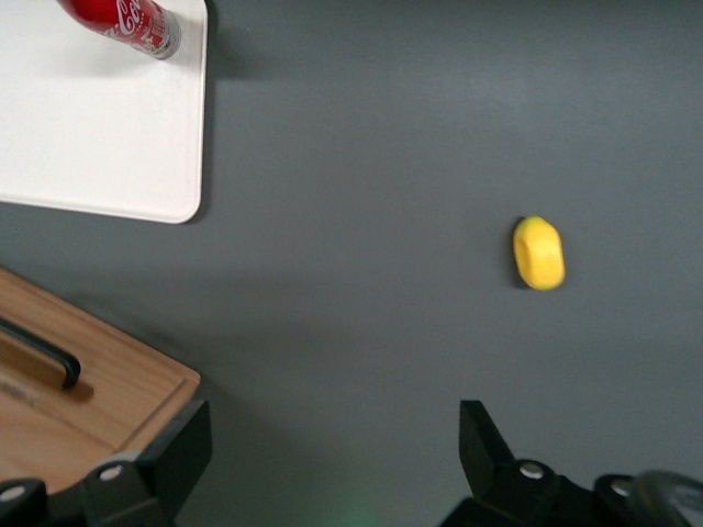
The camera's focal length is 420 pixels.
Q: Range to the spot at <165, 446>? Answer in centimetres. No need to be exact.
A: Approximately 11 cm.
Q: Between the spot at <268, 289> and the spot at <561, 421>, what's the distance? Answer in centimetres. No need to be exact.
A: About 42 cm.
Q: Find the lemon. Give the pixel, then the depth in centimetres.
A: <539, 251>, 46 cm
